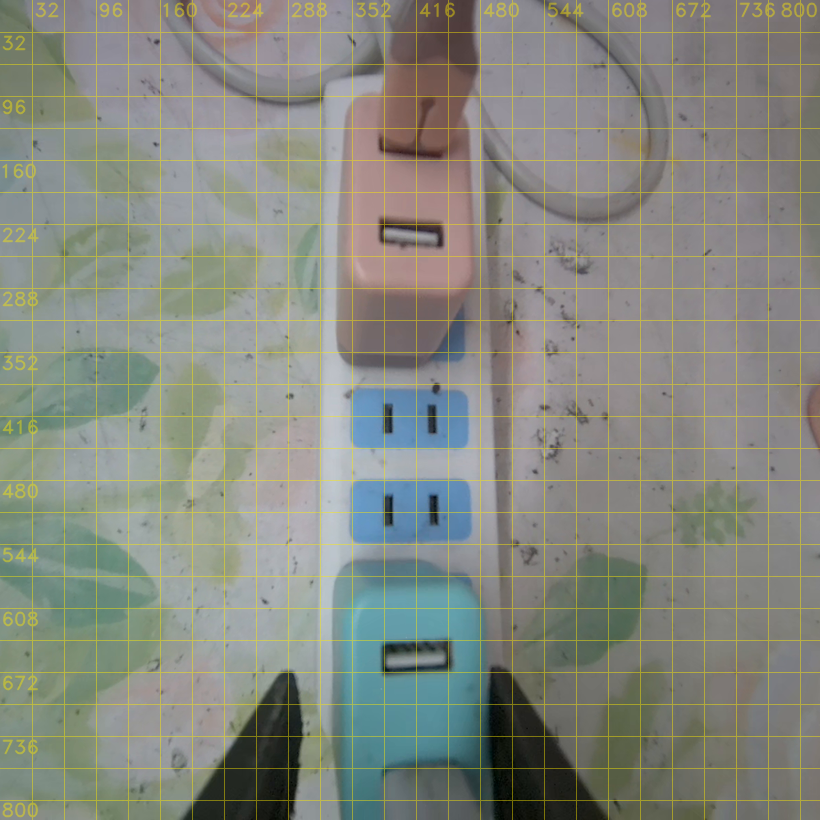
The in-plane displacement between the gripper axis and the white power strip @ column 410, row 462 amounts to 0.01 meters right and 0.02 meters up.
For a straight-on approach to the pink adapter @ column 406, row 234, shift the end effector 0.00 meters right and 0.08 meters up.
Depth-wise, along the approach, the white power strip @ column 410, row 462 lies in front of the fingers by 0.05 meters.
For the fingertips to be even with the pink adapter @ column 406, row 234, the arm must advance 0.04 meters.
